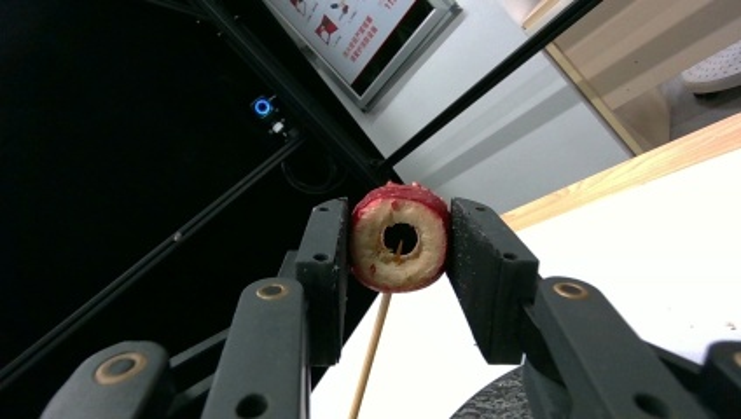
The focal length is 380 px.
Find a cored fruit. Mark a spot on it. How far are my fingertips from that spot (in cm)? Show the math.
Where the fingertips would meet: pixel (399, 231), depth ≈ 11.2 cm
Cored fruit: pixel (399, 213), depth ≈ 10.3 cm
Forward = object depth − fingertip depth = 10.3 − 11.2 = -0.9 cm
Right of the fingertips ≈ -0.1 cm
Down from the fingertips ≈ -0.5 cm
Straight-line distance = √(forward² + right² + down²) = √((-0.9)² + (-0.1)² + (-0.5)²) = 1.0 cm
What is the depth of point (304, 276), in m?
0.075
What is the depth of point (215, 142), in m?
1.321
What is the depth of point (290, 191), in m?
1.426
